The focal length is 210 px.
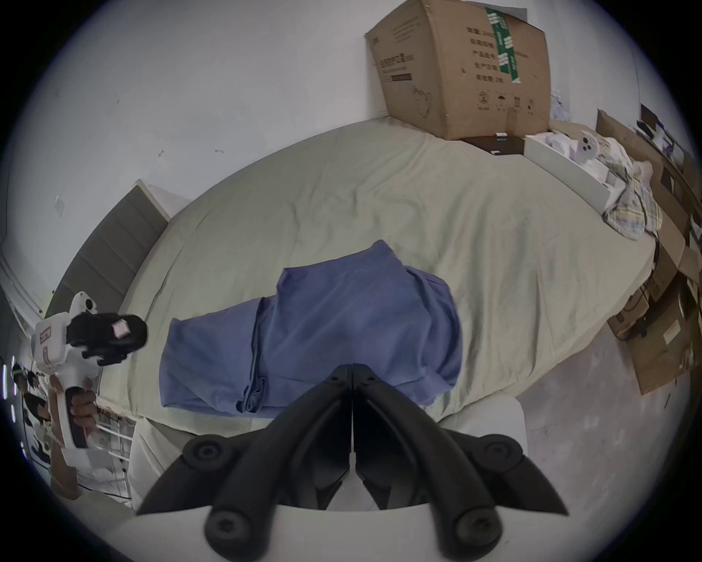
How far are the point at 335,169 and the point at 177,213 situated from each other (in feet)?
3.844

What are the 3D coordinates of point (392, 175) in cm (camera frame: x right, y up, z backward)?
(9.0, 22.9, -40.6)

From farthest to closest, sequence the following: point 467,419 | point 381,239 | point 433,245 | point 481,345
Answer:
point 381,239
point 433,245
point 481,345
point 467,419

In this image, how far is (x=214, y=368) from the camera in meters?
0.230

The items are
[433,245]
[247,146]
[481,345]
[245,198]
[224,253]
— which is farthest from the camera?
[247,146]

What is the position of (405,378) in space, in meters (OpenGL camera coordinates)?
(0.046, -0.082, -0.160)

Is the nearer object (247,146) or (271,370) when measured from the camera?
(271,370)

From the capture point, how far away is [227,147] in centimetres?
83.1

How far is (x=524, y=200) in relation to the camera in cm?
27.4

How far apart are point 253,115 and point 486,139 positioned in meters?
1.034

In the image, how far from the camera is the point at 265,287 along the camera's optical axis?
302 mm

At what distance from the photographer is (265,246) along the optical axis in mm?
369

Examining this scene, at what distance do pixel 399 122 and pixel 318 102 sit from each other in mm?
423

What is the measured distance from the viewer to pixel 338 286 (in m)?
0.252

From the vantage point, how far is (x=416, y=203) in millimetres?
327

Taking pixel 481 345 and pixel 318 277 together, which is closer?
pixel 481 345

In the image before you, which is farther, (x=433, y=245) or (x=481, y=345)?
(x=433, y=245)

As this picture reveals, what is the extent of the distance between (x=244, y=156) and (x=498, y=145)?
115.0cm

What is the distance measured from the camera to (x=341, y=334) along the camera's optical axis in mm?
215

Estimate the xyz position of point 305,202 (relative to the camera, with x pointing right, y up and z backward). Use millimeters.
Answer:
(-99, 172, -426)

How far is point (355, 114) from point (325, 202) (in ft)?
2.754

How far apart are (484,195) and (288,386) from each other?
1.370ft

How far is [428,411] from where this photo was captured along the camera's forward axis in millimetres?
159
